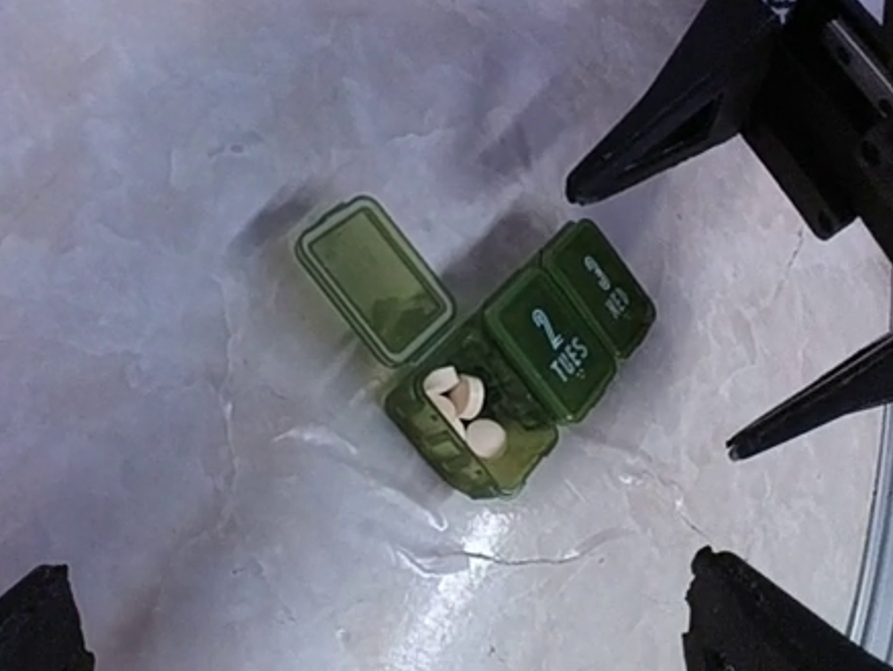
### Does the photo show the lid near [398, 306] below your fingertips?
No.

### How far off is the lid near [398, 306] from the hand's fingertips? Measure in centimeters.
9.3cm in a straight line.

